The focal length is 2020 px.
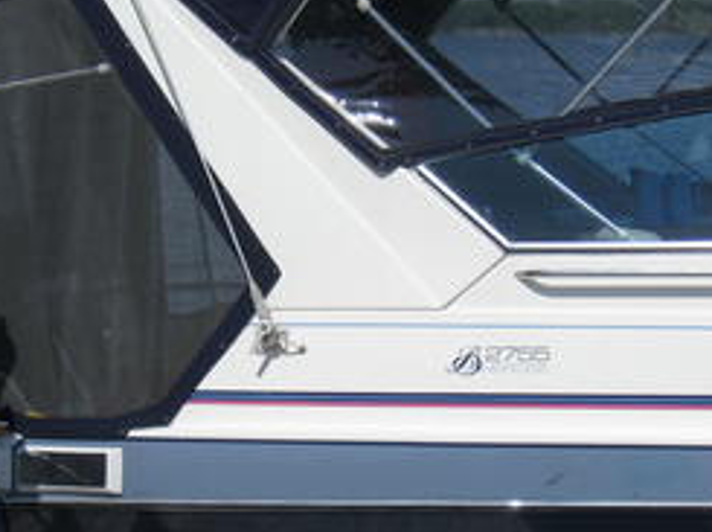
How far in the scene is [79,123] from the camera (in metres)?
6.12

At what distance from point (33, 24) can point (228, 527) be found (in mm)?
1656

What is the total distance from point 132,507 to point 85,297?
2.24 ft

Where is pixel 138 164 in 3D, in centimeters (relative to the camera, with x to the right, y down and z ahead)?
(-65, -31, 605)

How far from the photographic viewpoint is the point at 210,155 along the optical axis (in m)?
5.94

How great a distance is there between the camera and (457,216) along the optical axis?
575 cm

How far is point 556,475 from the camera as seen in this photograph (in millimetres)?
5562

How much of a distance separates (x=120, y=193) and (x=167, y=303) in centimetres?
38

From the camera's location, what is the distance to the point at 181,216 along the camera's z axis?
598 centimetres

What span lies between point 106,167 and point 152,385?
2.27ft

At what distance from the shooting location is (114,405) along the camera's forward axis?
5.93m

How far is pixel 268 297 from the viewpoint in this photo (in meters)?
5.82

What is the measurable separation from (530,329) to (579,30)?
2.97 feet

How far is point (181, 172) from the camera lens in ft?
19.6

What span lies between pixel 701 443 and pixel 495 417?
1.85ft

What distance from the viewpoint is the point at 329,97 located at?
5917 millimetres

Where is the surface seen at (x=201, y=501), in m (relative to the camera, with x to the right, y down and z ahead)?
(-0.44, 0.67, 5.74)

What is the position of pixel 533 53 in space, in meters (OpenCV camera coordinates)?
(0.52, -0.62, 5.96)
